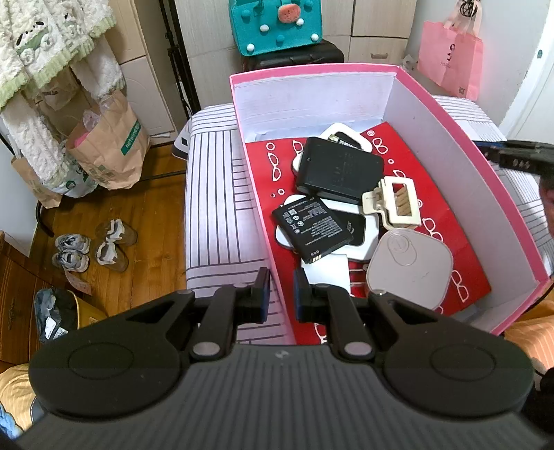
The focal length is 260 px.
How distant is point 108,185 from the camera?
2.913 feet

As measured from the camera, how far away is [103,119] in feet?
2.424

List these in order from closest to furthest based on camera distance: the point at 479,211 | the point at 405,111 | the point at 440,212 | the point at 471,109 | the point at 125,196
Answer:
the point at 479,211, the point at 440,212, the point at 405,111, the point at 471,109, the point at 125,196

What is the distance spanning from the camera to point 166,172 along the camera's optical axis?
1.168 metres

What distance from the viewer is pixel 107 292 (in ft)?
2.856

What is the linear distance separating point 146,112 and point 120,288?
823 mm

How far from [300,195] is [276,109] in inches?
4.26

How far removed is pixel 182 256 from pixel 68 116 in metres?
0.852

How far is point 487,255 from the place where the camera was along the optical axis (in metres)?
0.186

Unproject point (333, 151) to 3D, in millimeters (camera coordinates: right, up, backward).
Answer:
(57, 65, -263)

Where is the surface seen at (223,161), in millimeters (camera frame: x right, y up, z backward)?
(-70, 65, -313)

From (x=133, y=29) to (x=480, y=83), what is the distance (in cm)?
137.1

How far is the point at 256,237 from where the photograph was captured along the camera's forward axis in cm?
25.7

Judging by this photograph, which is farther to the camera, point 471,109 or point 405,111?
point 471,109

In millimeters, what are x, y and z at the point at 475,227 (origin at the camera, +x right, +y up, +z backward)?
(192, -14, -201)

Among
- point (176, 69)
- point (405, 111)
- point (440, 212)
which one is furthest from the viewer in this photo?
point (176, 69)

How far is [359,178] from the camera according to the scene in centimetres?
25.4

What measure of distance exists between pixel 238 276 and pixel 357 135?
0.216 m

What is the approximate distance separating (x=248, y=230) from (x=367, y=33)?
1150mm

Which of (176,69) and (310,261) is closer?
(310,261)

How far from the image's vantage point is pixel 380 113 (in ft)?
1.032

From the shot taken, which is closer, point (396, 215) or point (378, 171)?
point (396, 215)

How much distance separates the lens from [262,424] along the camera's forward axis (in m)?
0.037
